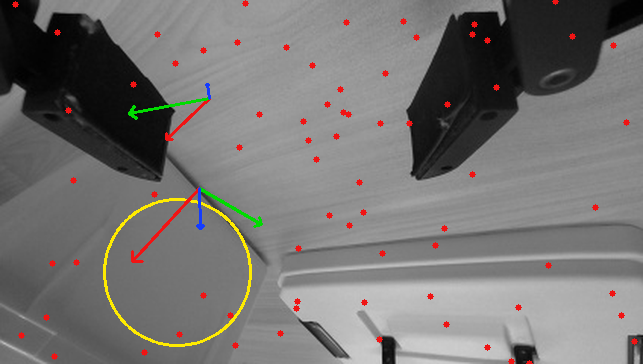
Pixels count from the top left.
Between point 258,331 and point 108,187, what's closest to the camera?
Point 108,187
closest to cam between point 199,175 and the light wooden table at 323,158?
The light wooden table at 323,158
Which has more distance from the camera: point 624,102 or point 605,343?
Point 605,343
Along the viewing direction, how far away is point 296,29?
152 mm
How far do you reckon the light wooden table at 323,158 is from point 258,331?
300 mm
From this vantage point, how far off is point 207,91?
191 mm
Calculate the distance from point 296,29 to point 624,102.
141 mm
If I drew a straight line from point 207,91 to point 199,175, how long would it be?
75 mm
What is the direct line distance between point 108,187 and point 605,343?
311 mm
